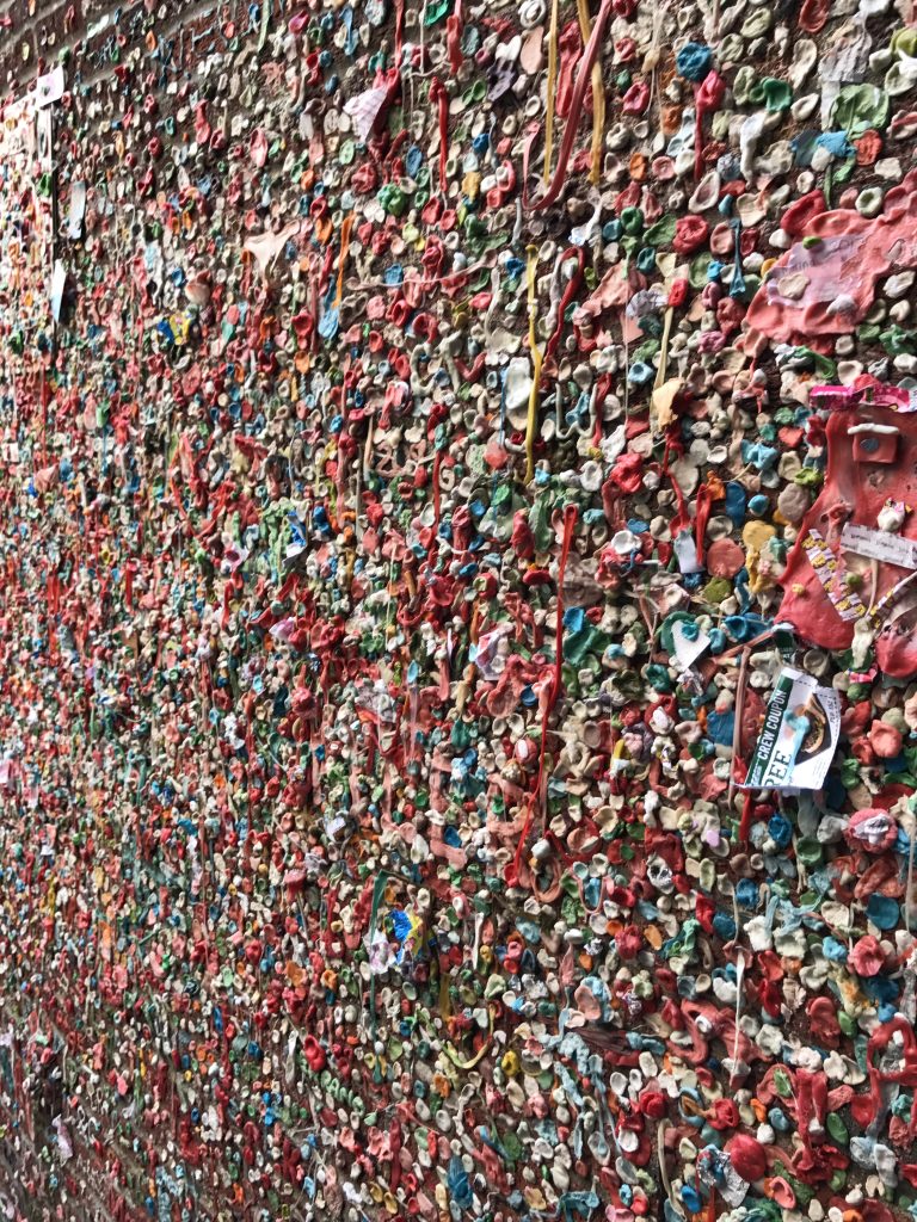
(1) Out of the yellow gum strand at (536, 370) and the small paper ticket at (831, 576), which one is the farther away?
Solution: the yellow gum strand
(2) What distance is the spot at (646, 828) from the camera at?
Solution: 93.1 cm
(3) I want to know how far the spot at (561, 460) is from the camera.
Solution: 97.0 cm
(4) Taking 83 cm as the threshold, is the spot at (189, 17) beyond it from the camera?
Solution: yes
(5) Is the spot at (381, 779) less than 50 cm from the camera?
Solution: no
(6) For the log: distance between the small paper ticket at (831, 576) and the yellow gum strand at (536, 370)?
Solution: 28.0 cm
